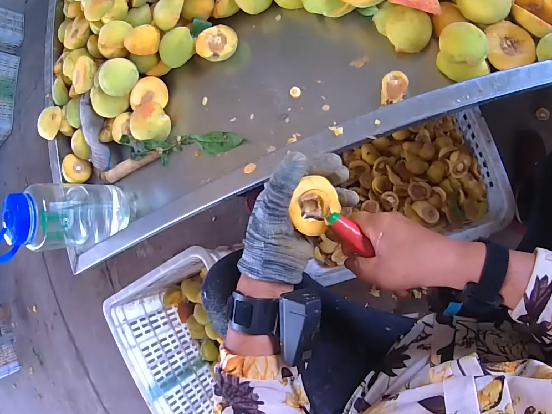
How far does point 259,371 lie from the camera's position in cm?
29.5

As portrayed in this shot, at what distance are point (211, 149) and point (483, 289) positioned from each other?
1.218 ft

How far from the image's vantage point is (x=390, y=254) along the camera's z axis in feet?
0.908

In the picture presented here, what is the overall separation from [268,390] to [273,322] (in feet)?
0.232

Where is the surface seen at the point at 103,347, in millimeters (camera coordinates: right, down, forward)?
(-704, 527, 1153)

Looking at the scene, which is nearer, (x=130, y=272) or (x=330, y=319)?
(x=330, y=319)

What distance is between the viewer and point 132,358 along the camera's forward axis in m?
0.715

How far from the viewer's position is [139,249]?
103.2 cm

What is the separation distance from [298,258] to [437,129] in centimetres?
39.6

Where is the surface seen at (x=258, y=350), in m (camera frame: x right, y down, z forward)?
(-0.019, 0.134, 0.302)

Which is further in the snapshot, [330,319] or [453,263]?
[330,319]

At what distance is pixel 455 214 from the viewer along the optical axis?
50.6 centimetres

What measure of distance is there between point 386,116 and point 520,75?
160mm

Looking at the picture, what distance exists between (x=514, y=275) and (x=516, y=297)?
0.019 metres

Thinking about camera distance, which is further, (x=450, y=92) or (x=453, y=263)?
(x=450, y=92)

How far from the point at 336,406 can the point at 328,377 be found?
40 millimetres

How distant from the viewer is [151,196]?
0.514 meters

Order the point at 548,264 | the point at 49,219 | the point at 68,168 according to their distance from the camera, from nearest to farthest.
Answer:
the point at 548,264 → the point at 49,219 → the point at 68,168

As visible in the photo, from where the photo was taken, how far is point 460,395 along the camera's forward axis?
18.9 centimetres

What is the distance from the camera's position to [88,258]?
0.496m

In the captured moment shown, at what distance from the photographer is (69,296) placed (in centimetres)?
121.1

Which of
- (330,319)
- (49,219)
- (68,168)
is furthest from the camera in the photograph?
(68,168)

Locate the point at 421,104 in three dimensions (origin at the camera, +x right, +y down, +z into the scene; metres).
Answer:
(0.144, -0.109, 0.313)
